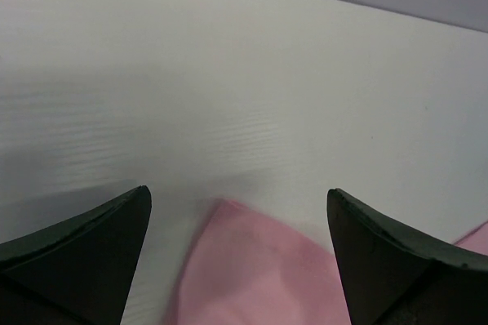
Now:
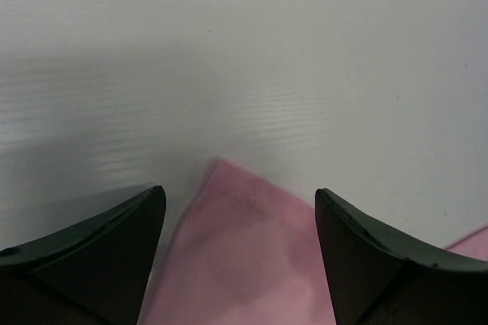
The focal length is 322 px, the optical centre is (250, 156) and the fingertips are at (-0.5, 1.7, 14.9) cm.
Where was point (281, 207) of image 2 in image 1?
[278, 237]
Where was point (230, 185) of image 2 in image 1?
[231, 221]
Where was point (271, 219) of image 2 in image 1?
[268, 248]
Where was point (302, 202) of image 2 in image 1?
[297, 232]
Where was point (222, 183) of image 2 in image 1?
[223, 219]
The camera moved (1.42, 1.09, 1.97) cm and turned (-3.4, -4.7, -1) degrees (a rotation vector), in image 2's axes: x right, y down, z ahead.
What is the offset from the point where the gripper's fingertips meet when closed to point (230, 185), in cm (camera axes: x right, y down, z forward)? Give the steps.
In image 1: (231, 221)
Lens distortion: small
With the camera's turn undone = (231, 221) rotated by (3.4, 4.7, 1) degrees = (257, 201)
Disparity in x = 257 - 230 = 27 px
Pixels from centre = 257 - 250 = 7 px
Depth = (focal length * move right - pixels from centre * move ahead) / disparity = (322 * 1.42 - 7 * 1.97) / 27 = (457.24 - 13.79) / 27 = 443.45 / 27 = 16.4 cm
Right of the camera = (x - centre x) * depth / focal length = (230 - 250) * 16.4 / 322 = -1.0 cm
Down from the camera = (y - centre y) * depth / focal length = (185 - 156) * 16.4 / 322 = 1.5 cm
From the fingertips = (right, down, depth) - fingertips = (-1.0, 1.5, 16.4) - (-0.5, 1.7, 14.9) = (-0.5, -0.2, 1.5) cm
If I closed now, would that point be between the fingertips? maybe
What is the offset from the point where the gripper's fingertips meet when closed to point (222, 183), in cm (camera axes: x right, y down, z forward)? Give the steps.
In image 1: (223, 219)
Lens distortion: small
With the camera's turn undone = (223, 219) rotated by (3.4, 4.7, 1) degrees = (249, 199)
Disparity in x = 249 - 222 = 27 px
Pixels from centre = 249 - 250 = -1 px
Depth = (focal length * move right - pixels from centre * move ahead) / disparity = (322 * 1.42 - (-1) * 1.97) / 27 = (457.24 - (-1.97)) / 27 = 459.21 / 27 = 17.0 cm
Right of the camera = (x - centre x) * depth / focal length = (222 - 250) * 17.0 / 322 = -1.5 cm
Down from the camera = (y - centre y) * depth / focal length = (183 - 156) * 17.0 / 322 = 1.4 cm
From the fingertips = (right, down, depth) - fingertips = (-1.5, 1.4, 17.0) - (-0.5, 1.7, 14.9) = (-1.0, -0.3, 2.1) cm
If I closed now, would that point be between the fingertips? no
